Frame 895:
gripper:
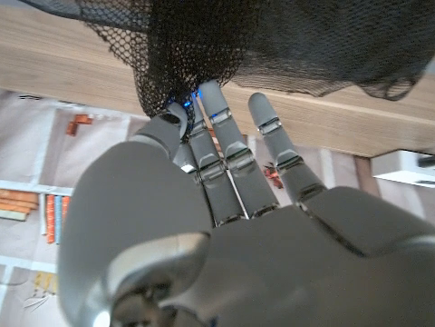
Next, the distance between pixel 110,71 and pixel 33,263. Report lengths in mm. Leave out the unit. 425
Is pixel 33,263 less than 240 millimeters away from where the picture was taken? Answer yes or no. no
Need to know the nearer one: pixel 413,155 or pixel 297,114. pixel 297,114
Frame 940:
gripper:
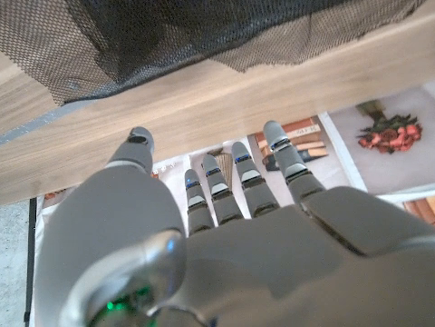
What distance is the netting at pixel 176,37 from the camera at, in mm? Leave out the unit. 238
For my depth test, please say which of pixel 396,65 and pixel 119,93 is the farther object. pixel 396,65
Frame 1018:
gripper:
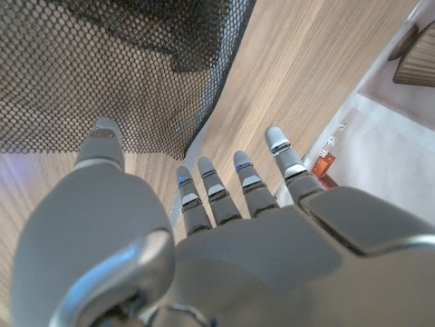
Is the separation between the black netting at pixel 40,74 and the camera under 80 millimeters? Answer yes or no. no
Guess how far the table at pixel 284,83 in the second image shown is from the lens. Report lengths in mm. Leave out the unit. 361
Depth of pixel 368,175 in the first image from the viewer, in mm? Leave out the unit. 545
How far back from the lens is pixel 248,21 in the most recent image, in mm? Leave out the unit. 188
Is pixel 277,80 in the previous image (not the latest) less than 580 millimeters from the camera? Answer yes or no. yes
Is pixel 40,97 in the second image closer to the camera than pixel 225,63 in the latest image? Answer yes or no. no
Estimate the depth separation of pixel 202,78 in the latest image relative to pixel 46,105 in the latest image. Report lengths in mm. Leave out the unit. 59
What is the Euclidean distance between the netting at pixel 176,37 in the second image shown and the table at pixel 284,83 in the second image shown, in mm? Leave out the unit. 201
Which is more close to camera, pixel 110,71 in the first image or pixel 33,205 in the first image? pixel 110,71 in the first image
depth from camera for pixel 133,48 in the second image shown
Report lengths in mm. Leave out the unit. 236
